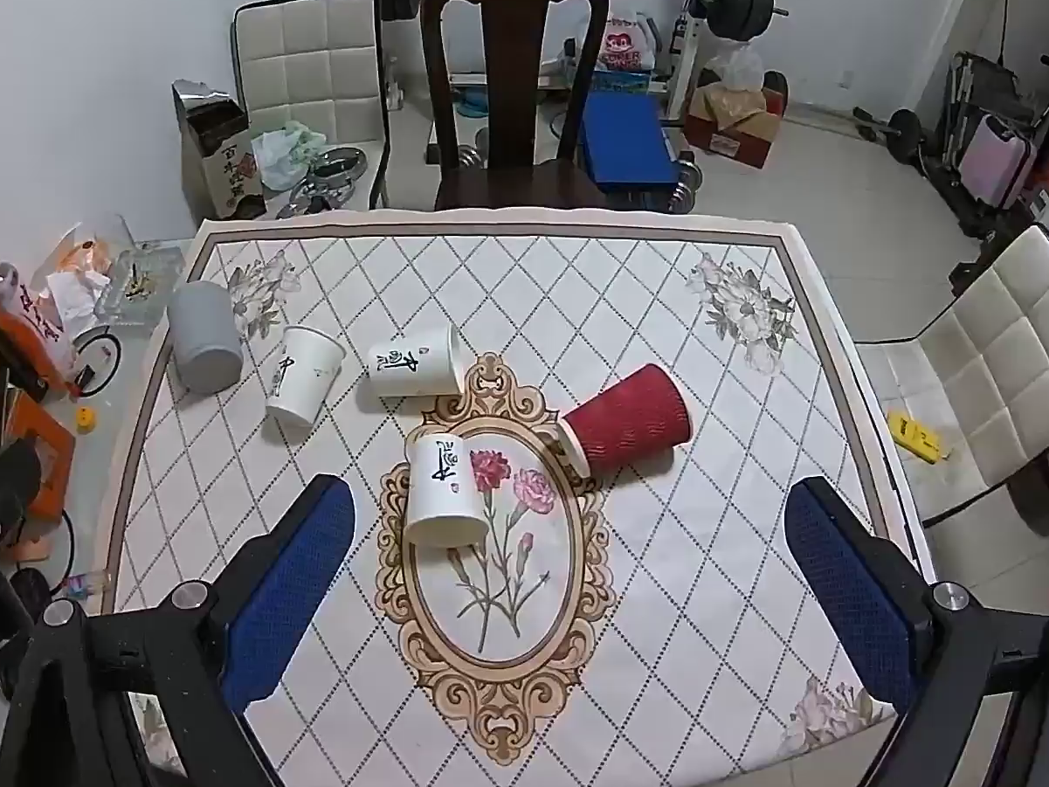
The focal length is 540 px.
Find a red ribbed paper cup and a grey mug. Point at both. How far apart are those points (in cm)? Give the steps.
Red ribbed paper cup: pixel (631, 417), depth ≈ 48.3 cm
Grey mug: pixel (203, 337), depth ≈ 47.3 cm
Difference across the image ≈ 44.6 cm
Depth difference = 48.3 − 47.3 = 1.0 cm
Distance = √(difference across the image² + depth difference²) = √(44.6² + 1.0²) = 44.6 cm
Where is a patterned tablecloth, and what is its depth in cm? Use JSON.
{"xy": [659, 609], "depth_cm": 44.1}
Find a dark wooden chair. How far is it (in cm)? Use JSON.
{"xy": [515, 84], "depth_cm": 117.2}
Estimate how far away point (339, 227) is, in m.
0.687
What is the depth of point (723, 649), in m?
0.419
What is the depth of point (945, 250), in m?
2.056
